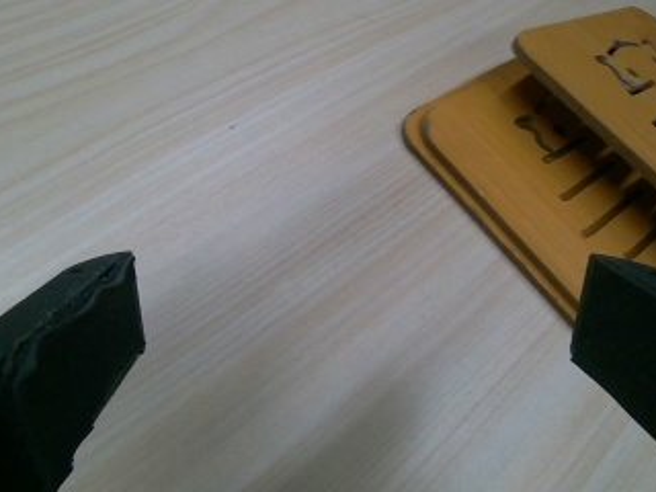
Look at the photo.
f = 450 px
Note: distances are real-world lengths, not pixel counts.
Distance between point (408, 355) and point (302, 396) please
Answer: 0.036 m
Calculate the distance from point (140, 33) to point (478, 179).
Answer: 0.147 m
Does point (408, 355) or point (140, 33) sit farther from the camera?
Answer: point (140, 33)
what depth is point (169, 134) at
Answer: 0.160 m
hey which is further back, point (478, 179) or point (302, 396)
Answer: point (478, 179)
Point (169, 134) to point (214, 314), how far?
Answer: 0.071 m
how far past point (52, 435) is point (214, 314), depth-wise
Answer: 0.075 m
